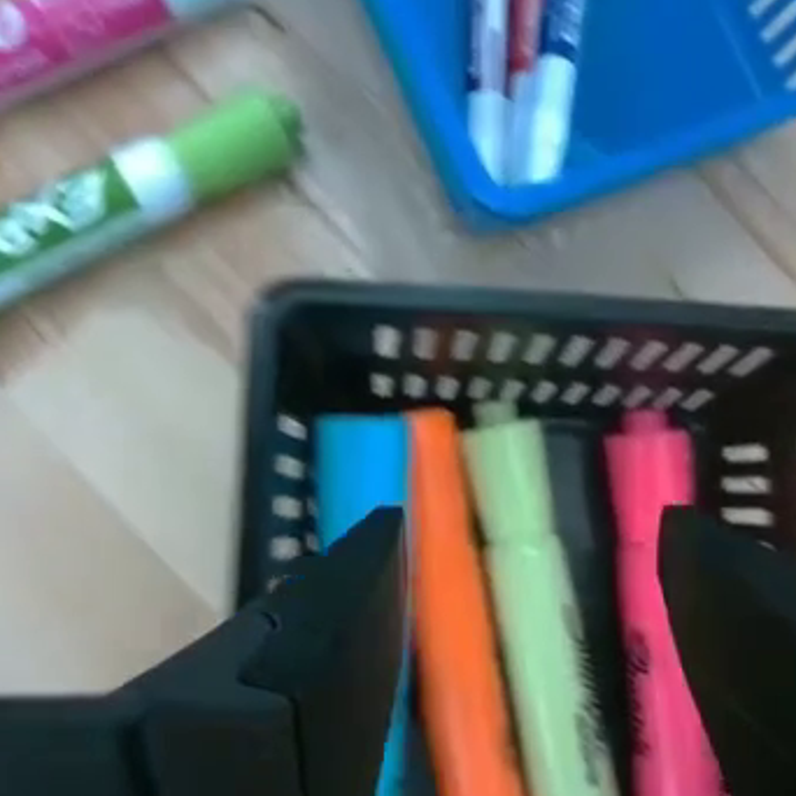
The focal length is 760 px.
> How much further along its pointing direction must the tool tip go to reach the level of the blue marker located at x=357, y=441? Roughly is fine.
29 mm
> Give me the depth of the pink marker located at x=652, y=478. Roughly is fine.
165 mm
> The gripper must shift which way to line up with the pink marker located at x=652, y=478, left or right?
right
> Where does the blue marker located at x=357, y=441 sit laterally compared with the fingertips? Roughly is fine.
30 mm left
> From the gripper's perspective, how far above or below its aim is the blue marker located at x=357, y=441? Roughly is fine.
2 mm up
